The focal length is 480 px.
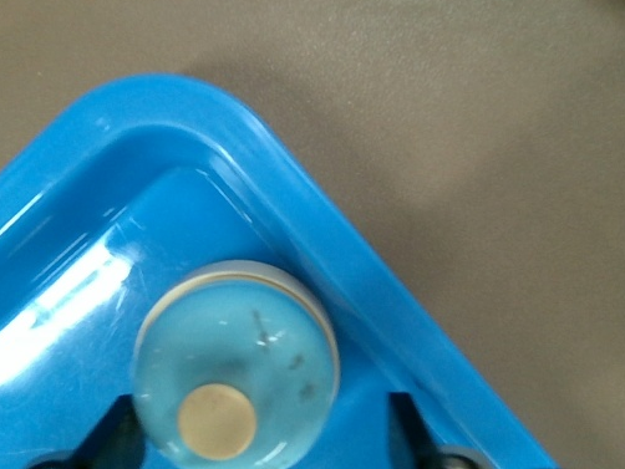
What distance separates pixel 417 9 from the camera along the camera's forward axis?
148 mm

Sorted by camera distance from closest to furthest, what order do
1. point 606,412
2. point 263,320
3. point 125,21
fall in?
1. point 263,320
2. point 125,21
3. point 606,412

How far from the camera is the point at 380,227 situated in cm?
15.8

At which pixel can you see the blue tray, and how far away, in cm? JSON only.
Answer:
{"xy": [305, 230], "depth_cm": 12.4}

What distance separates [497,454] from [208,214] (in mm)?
109

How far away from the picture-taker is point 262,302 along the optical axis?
126 millimetres

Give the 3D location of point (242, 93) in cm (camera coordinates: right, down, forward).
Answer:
(-2.2, -4.4, 15.1)

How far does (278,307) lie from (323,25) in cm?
8.7

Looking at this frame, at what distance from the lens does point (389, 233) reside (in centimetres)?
15.8

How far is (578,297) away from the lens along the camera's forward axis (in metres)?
0.162

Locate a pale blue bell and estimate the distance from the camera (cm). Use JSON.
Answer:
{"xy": [234, 382], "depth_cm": 12.1}

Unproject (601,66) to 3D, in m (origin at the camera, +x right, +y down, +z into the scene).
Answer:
(0.090, -0.052, 0.151)

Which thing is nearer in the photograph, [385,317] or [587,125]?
[385,317]

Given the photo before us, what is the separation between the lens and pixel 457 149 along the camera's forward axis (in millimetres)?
154

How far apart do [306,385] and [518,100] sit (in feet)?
0.355

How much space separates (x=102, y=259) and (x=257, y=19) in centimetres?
9.1

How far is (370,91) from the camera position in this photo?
151 mm

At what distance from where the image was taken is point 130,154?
0.132m

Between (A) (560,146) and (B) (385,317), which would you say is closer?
(B) (385,317)
